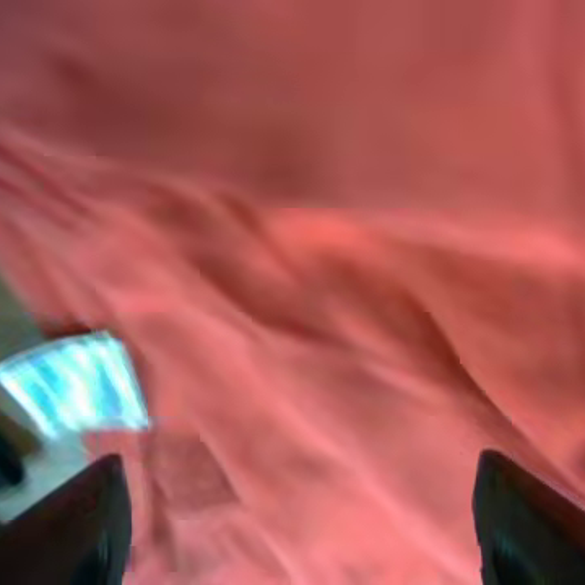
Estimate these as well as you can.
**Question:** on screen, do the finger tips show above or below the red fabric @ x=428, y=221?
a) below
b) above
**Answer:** a) below

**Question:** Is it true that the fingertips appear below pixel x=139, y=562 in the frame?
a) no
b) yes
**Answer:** a) no

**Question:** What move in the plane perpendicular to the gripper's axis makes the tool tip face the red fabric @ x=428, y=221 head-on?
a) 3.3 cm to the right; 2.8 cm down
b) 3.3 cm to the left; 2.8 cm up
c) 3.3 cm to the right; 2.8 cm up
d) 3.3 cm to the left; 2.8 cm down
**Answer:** c) 3.3 cm to the right; 2.8 cm up

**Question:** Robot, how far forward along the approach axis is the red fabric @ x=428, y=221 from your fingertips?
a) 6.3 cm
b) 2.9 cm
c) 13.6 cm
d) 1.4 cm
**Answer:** a) 6.3 cm

